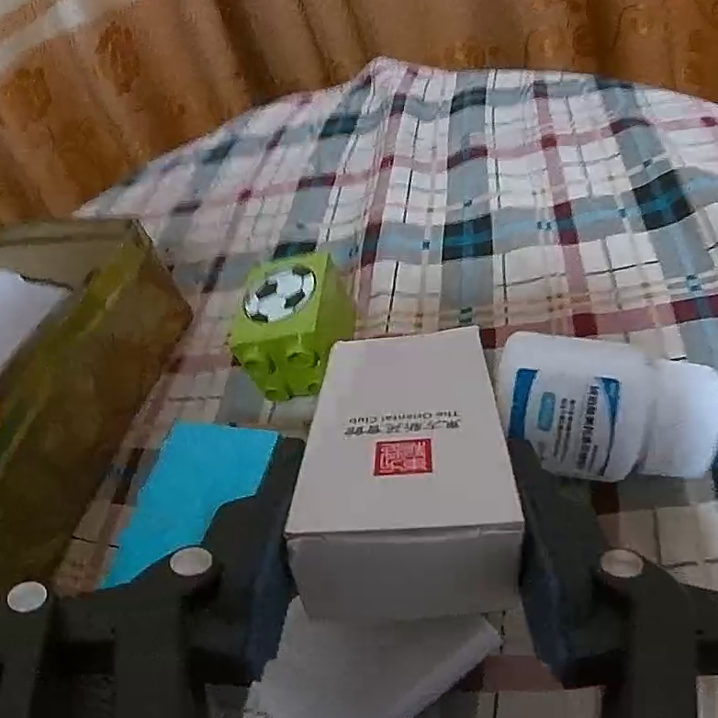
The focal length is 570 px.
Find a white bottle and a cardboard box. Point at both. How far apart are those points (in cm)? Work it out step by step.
White bottle: pixel (601, 411), depth ≈ 12.1 cm
Cardboard box: pixel (407, 510), depth ≈ 8.9 cm
Offset across the image ≈ 4.5 cm
Depth offset = 12.1 - 8.9 = 3.2 cm
Total distance = sqrt(offset across the image^2 + depth offset^2) = sqrt(4.5^2 + 3.2^2) = 5.5 cm
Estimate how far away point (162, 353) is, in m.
0.223
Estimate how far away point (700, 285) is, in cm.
17.3
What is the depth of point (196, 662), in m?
0.060
